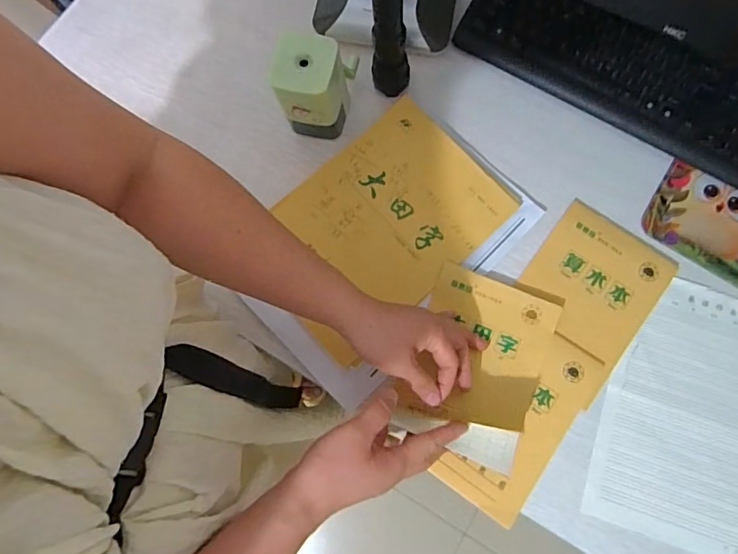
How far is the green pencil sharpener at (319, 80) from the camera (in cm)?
52.6
